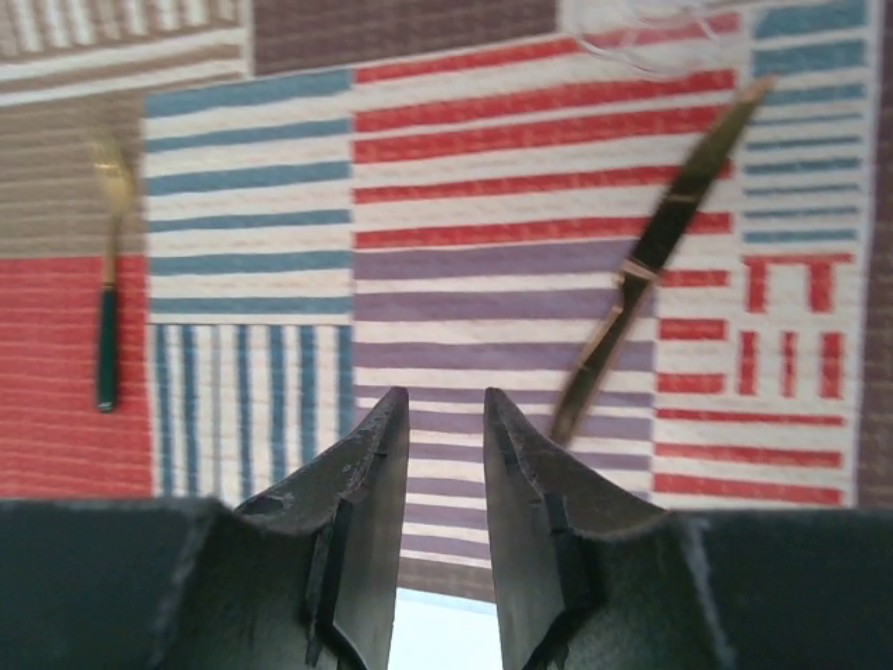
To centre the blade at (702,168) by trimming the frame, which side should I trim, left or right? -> left
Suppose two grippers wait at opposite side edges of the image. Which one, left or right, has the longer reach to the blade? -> left
